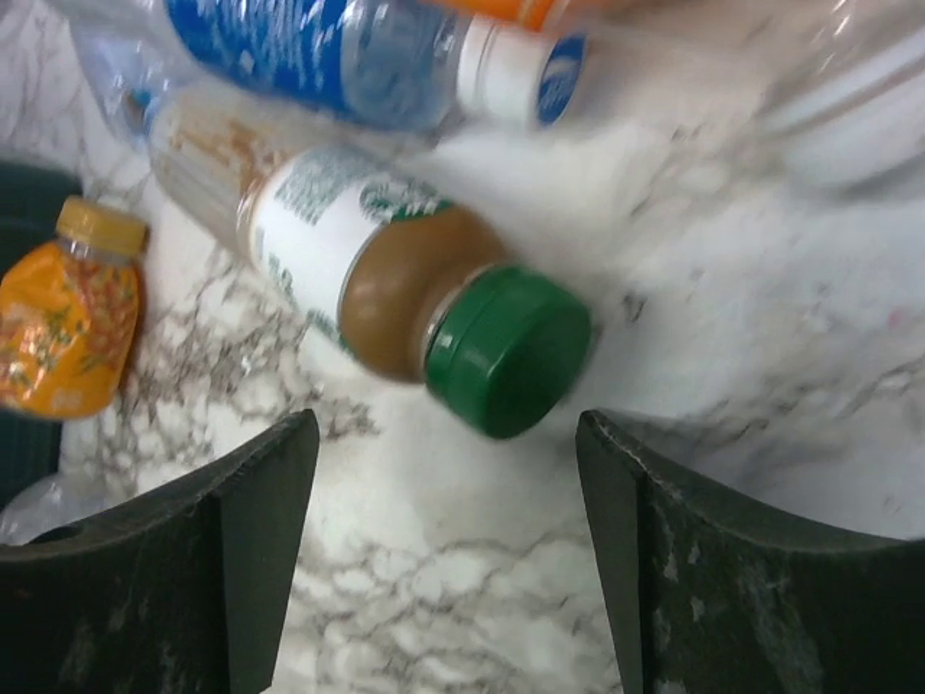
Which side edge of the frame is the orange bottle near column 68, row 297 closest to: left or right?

left

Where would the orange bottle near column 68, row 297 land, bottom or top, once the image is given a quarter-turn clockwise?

top

